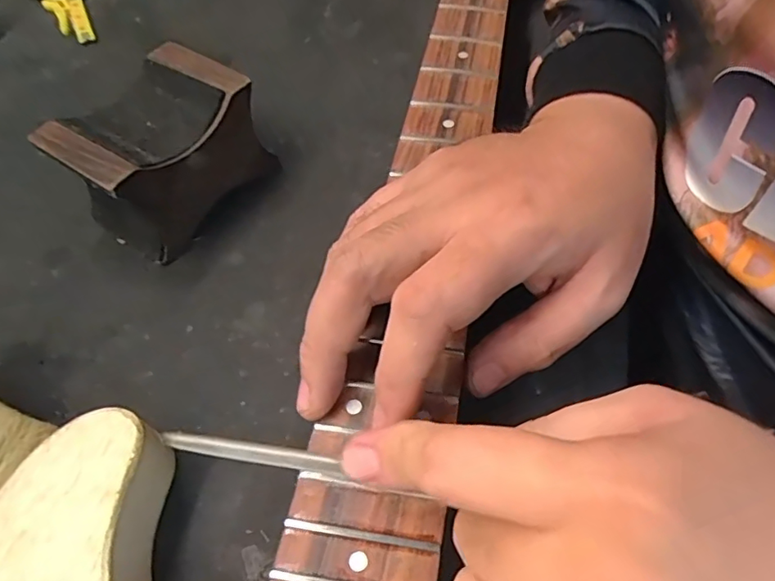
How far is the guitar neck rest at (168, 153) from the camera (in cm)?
29.3
